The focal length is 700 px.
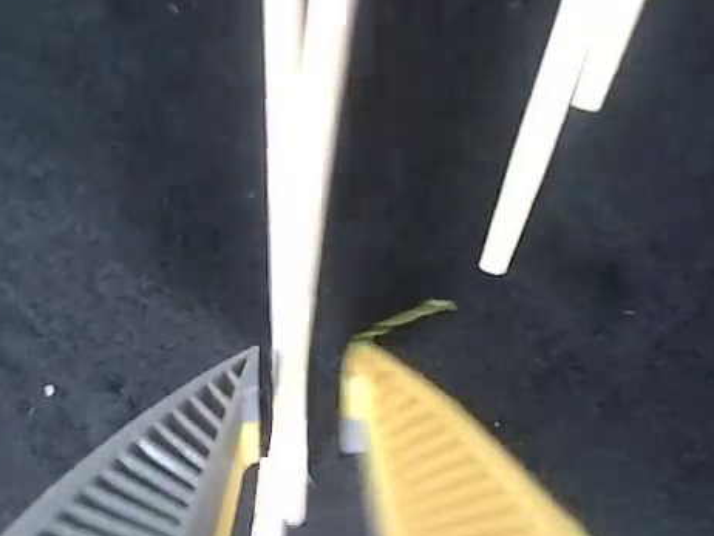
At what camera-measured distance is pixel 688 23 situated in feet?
0.369

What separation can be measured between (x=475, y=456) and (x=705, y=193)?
0.062 m

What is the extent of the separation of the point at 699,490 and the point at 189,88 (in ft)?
0.419

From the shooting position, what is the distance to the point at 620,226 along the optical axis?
0.126m

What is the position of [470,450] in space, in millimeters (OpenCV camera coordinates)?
(16, 26, 101)

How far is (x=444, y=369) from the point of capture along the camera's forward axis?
0.140m

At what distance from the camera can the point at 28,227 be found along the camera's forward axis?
129 millimetres

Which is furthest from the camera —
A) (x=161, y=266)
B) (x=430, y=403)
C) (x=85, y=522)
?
(x=161, y=266)

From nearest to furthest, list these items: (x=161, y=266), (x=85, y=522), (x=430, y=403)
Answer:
(x=85, y=522), (x=430, y=403), (x=161, y=266)

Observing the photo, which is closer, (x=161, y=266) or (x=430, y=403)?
(x=430, y=403)

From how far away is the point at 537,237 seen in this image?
0.128 m

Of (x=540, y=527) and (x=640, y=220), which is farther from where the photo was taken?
(x=640, y=220)

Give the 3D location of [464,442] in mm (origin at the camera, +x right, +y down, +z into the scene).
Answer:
(15, 25, 102)

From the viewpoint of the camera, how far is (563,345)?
13.7 cm

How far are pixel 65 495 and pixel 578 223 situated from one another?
0.093m

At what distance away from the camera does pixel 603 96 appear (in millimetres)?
117

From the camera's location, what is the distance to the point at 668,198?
12.4 cm

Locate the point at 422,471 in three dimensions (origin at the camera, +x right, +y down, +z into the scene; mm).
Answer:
(9, 28, 99)

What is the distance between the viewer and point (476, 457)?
10.0cm

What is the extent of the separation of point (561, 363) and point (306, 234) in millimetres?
56

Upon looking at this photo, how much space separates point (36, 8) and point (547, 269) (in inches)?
3.89

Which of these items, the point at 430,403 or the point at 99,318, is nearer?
the point at 430,403

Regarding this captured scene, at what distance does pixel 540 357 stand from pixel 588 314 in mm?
12
